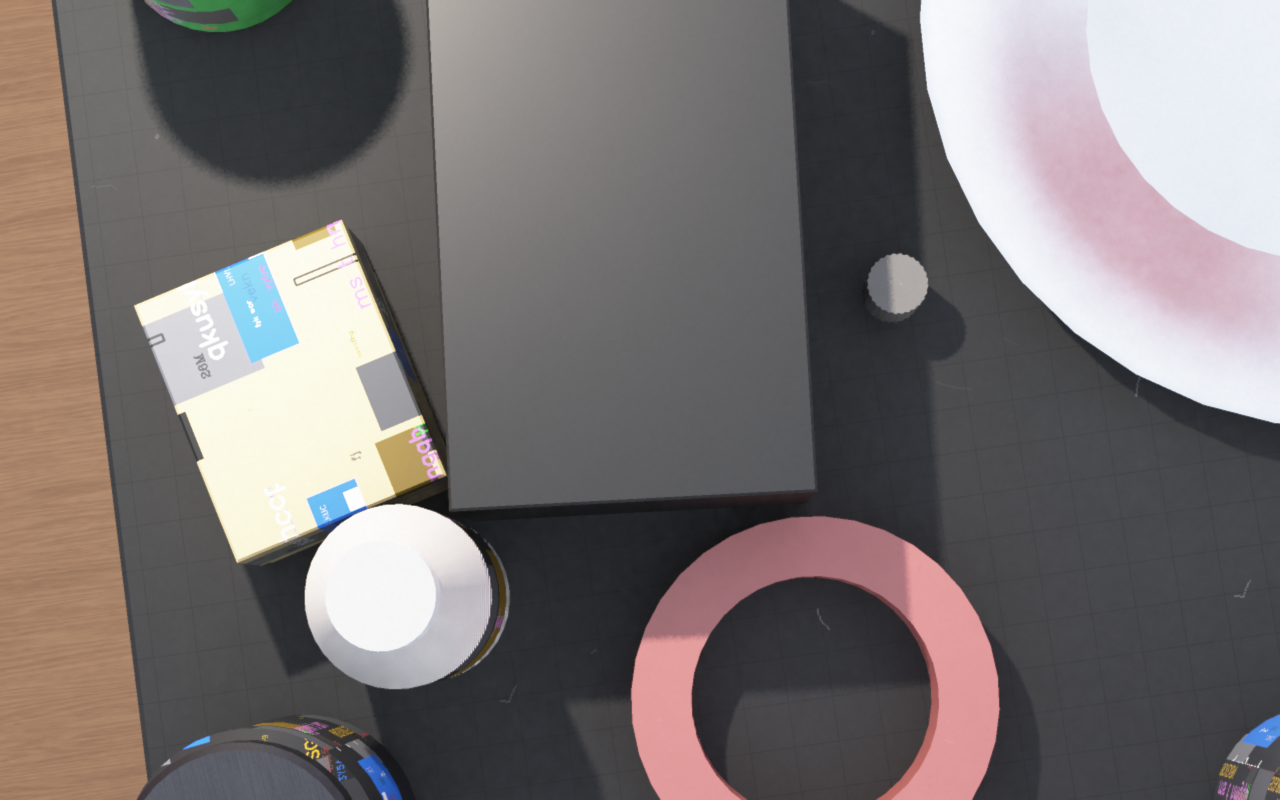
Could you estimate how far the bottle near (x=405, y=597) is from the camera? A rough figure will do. 66 centimeters
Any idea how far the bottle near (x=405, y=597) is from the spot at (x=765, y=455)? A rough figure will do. 11 centimeters
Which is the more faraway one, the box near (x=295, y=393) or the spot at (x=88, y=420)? The spot at (x=88, y=420)
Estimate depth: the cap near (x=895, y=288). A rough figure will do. 76 centimeters
